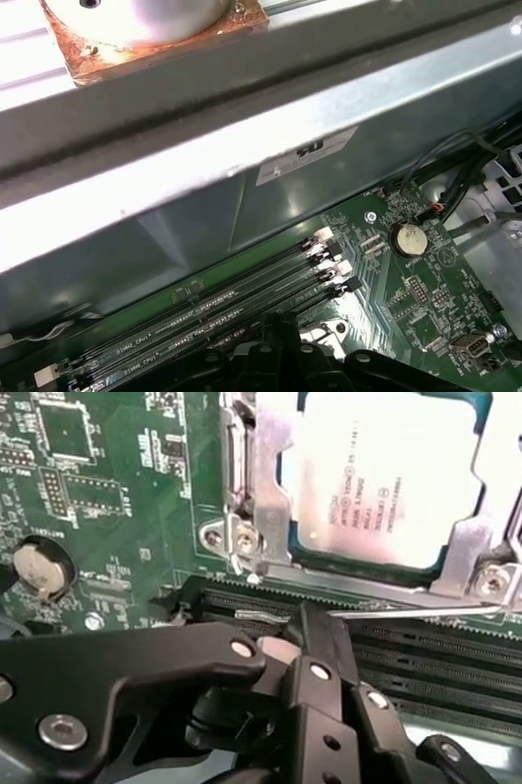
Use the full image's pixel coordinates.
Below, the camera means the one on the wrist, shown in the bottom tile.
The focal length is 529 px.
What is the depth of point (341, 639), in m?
0.148
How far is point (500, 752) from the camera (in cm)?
19.0
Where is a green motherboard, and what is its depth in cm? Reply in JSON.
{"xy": [105, 500], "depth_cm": 16.7}
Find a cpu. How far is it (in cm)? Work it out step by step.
Position in the image: (384, 473)
Endpoints: (303, 466), (478, 488)
Span in the image = sqrt((478 - 303)^2 + (488 - 466)^2) = 176 px
Physical span ≈ 4.3 cm
Distance = focal length * physical span / span in the image = 529 * 4.3 / 176 = 12.9 cm
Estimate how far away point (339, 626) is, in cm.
15.3
